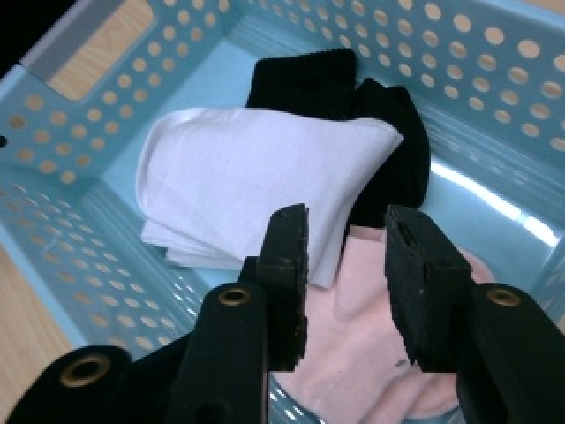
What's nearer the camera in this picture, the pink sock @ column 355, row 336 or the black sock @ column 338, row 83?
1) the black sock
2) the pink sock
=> 2
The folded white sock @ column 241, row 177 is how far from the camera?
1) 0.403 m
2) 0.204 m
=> 2
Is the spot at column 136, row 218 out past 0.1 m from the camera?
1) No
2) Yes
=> 2
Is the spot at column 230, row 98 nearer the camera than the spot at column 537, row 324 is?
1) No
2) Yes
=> 1
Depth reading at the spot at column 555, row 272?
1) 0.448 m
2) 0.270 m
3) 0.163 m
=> 3
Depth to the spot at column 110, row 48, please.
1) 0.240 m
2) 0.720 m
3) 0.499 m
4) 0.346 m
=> 4
